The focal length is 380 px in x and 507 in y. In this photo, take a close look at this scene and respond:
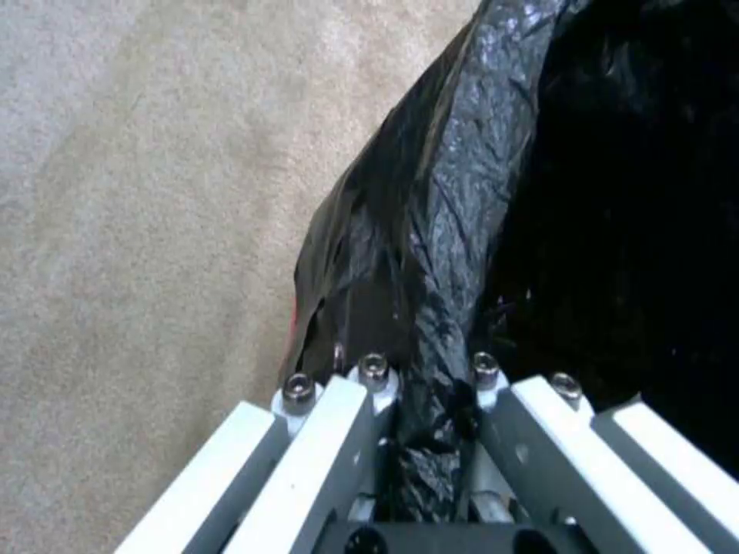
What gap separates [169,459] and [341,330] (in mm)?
272

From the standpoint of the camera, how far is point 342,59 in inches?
21.91

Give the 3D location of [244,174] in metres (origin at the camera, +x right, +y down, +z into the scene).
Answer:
(-0.144, -0.087, 0.428)

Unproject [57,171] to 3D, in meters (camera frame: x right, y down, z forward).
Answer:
(-0.294, -0.074, 0.349)

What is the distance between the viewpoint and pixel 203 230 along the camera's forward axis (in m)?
0.39

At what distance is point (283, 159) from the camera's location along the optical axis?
0.46 meters

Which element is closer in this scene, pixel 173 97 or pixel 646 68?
pixel 646 68

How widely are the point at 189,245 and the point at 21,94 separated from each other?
0.19 m

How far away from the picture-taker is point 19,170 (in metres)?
0.34

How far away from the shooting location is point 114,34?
1.371 ft

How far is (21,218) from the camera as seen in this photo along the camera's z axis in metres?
0.33

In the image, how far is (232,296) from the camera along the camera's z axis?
1.240 feet

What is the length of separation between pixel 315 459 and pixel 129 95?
0.45 meters

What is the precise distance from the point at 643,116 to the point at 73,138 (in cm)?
46.3

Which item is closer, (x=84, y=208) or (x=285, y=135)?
(x=84, y=208)

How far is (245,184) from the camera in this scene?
0.42 metres

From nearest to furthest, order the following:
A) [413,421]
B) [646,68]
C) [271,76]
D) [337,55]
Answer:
1. [413,421]
2. [646,68]
3. [271,76]
4. [337,55]
